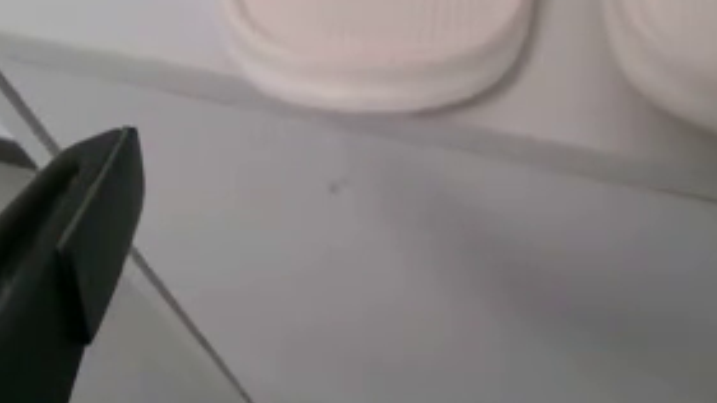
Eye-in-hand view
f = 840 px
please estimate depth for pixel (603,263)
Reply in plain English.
That's 25.7 centimetres.
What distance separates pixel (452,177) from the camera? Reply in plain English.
That's 23.4 centimetres.
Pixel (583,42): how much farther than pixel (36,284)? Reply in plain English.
Something like 11.6 centimetres.
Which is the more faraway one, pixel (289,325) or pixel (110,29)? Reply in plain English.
Pixel (289,325) lies farther out.
